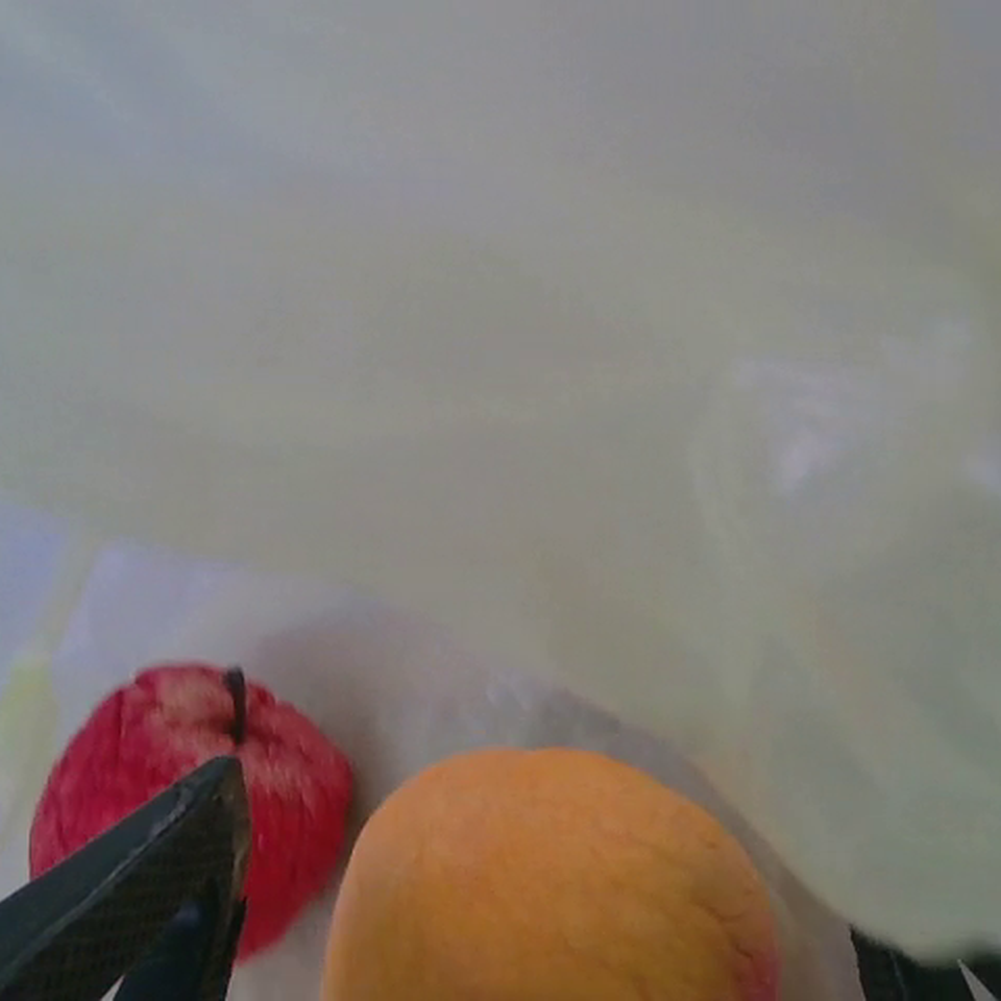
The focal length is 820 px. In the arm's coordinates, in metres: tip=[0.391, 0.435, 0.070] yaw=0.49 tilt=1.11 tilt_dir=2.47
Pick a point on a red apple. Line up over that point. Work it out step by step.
Red apple: pixel (280, 783)
Where the gripper would land: (762, 844)
Gap right in the picture ≈ -0.091 m
Gap up in the picture ≈ 0.016 m
Picture right, in the arm's axes = (cos(yaw), sin(yaw)) = (cos(0.49), sin(0.49)) = (0.882, 0.471)
Picture up, in the arm's axes = (-sin(yaw), cos(yaw)) = (-0.471, 0.882)
Move = gap right · picture right + gap up · picture up = -0.091 · (0.882, 0.471) + 0.016 · (-0.471, 0.882) = (-0.088, -0.029) m
Goal = tip + move = (0.391, 0.435) + (-0.088, -0.029) = (0.303, 0.406) m
Length of the move = √((-0.088)² + (-0.029)²) = 0.093 m
Lined up already (within 0.02 m)? 0.093 ≥ 0.02, so no
